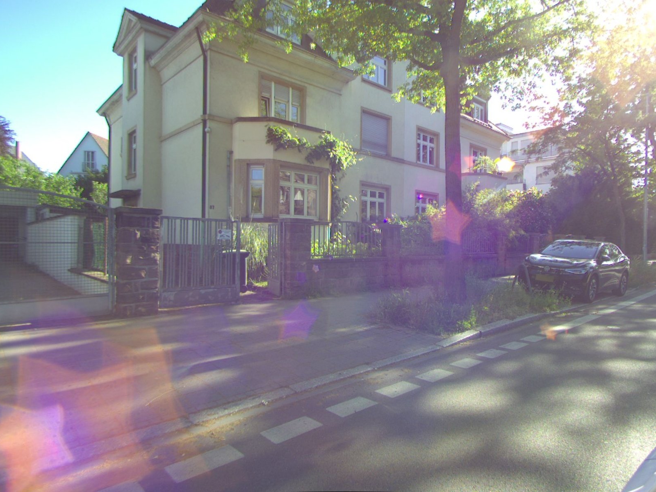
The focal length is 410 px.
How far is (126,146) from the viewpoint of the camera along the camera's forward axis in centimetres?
1775

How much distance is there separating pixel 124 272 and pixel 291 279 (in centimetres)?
347

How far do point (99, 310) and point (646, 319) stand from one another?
33.7 ft

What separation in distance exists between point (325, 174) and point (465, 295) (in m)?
8.21

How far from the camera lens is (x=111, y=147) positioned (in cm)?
2233

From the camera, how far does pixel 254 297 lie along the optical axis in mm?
9356

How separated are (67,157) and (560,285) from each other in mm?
60790

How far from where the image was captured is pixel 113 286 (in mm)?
7072

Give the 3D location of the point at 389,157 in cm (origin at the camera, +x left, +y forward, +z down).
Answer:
(-290, 1896, -400)

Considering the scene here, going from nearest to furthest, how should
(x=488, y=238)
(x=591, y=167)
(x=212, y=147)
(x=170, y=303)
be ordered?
(x=170, y=303) → (x=212, y=147) → (x=488, y=238) → (x=591, y=167)

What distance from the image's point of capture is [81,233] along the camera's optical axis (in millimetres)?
10864

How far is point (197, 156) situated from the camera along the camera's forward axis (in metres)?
13.9

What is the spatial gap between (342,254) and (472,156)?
647 inches

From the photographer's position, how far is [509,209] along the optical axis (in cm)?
2049

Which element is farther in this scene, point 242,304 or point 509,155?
point 509,155

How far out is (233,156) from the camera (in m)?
13.7

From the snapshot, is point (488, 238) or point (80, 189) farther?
point (80, 189)

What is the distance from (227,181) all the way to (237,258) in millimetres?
4014

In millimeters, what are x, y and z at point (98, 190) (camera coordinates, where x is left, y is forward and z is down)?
(14320, 25991, -3310)

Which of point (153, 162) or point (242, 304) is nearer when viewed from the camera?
point (242, 304)

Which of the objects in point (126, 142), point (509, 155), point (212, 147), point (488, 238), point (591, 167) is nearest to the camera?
point (212, 147)

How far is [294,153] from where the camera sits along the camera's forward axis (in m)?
14.0

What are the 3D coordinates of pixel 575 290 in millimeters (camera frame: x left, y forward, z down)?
(-6338, 10196, 1096)
